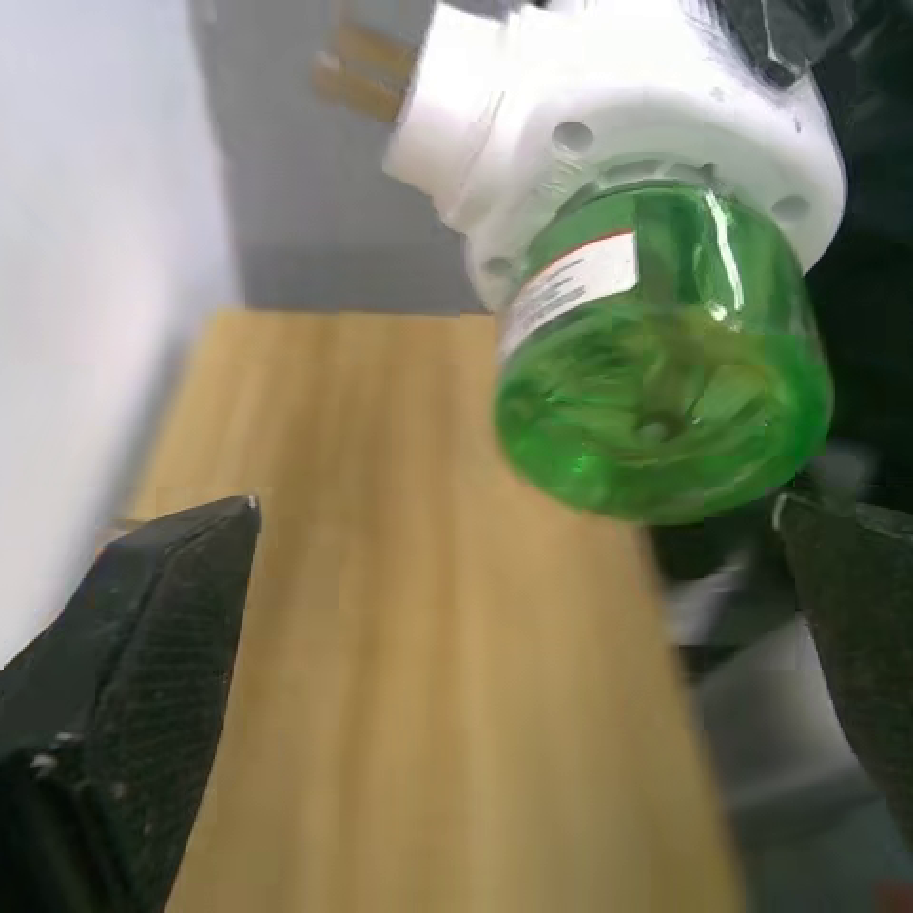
<question>How broad is the green liquid bottle? In cm, please.</question>
<answer>The width of the green liquid bottle is 4.4 cm.</answer>
